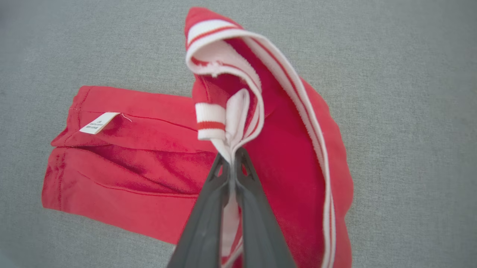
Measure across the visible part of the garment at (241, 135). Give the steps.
Physical size ~ 31.3 cm
Endpoints: (72, 104), (345, 155)
Size in pixels = sqrt((345 - 72)**2 + (155 - 104)**2) = 278 px
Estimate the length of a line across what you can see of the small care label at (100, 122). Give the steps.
Physical size ~ 3.7 cm
Endpoints: (86, 132), (116, 112)
Size in pixels = sqrt((116 - 86)**2 + (132 - 112)**2) = 36 px
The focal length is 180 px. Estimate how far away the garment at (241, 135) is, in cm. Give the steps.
Distance from the camera = focal length * physical size / size in pixels = 180 * 31.3 / 278 = 20.3 cm
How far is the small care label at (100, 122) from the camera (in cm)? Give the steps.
Distance from the camera = focal length * physical size / size in pixels = 180 * 3.7 / 36 = 18.5 cm
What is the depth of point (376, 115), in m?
0.191
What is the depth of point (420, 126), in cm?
18.6
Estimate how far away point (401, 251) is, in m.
0.163
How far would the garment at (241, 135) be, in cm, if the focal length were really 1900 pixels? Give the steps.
Distance from the camera = focal length * physical size / size in pixels = 1900 * 31.3 / 278 = 213.9 cm
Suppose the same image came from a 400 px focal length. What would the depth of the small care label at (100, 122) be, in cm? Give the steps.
Distance from the camera = focal length * physical size / size in pixels = 400 * 3.7 / 36 = 41.1 cm
